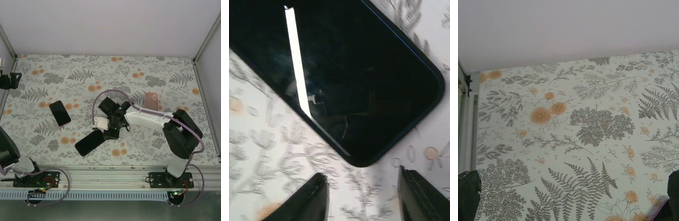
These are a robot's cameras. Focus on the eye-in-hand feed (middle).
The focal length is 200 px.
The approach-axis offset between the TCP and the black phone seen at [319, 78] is 4.5 cm.
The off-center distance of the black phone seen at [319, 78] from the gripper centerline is 3.0 cm to the left.
